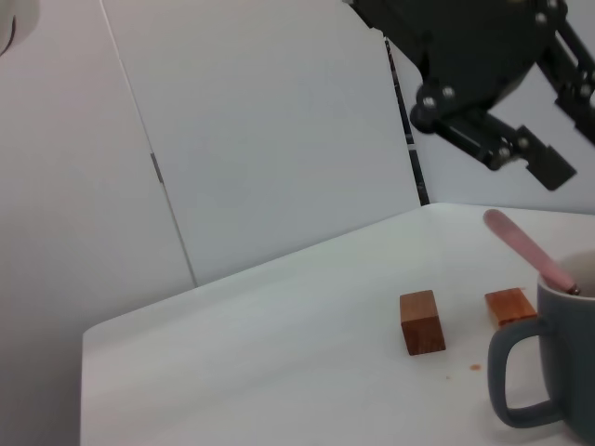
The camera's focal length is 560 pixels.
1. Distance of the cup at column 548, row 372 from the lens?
30.4 cm from the camera.
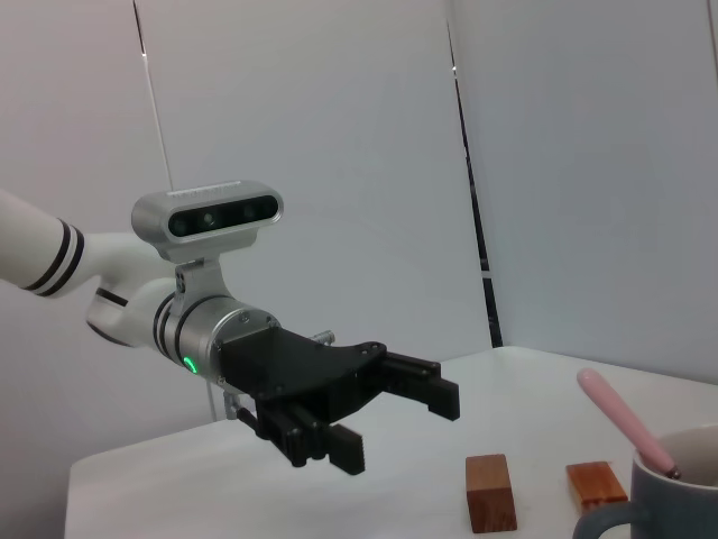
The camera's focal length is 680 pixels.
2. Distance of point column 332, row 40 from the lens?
88.1 cm from the camera.
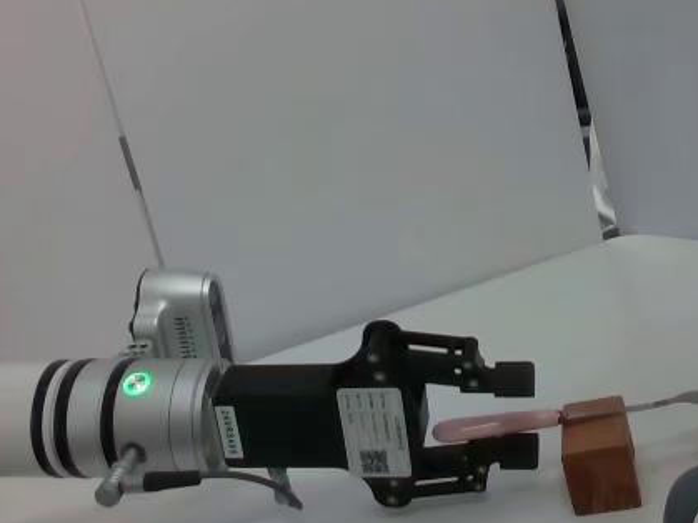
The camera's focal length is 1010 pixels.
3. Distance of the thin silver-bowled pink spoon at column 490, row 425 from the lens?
48.1 cm from the camera.
